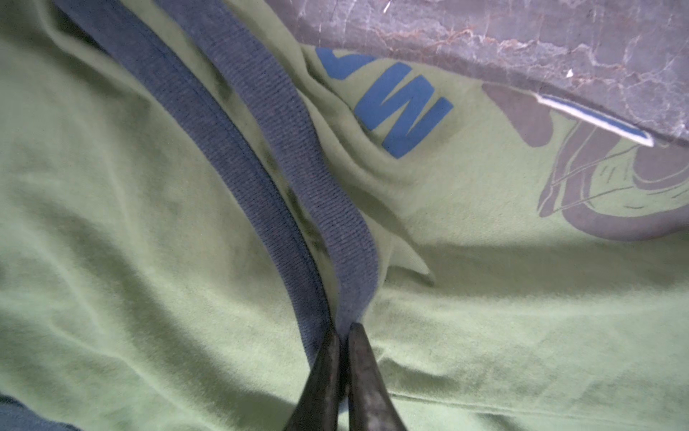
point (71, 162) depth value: 9 cm.
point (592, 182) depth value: 11 cm.
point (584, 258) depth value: 12 cm.
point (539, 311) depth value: 12 cm.
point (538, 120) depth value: 11 cm.
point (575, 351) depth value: 12 cm.
